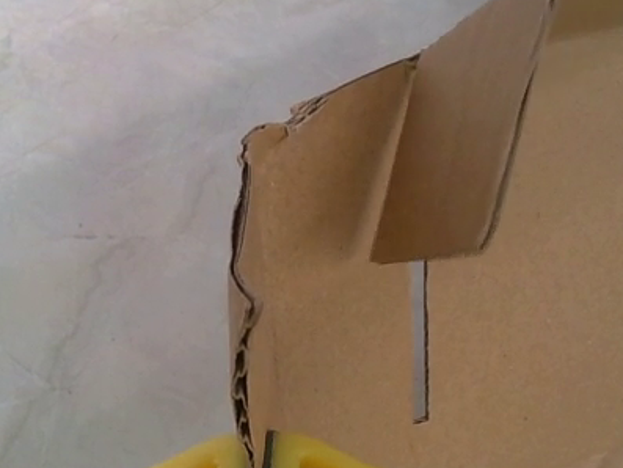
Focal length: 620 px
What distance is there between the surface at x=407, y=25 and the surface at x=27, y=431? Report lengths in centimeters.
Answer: ~29.0 centimeters
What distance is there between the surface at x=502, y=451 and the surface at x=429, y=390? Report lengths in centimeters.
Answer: ~4.5 centimeters
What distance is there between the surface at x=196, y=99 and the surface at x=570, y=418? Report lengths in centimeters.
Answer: ~22.1 centimeters
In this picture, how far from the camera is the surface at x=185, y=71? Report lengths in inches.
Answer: Roughly 12.8 inches from the viewpoint.
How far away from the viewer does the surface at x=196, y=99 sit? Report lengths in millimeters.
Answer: 315 millimeters from the camera.
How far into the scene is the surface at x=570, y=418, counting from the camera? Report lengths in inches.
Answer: The camera is 8.5 inches from the surface at x=570, y=418.
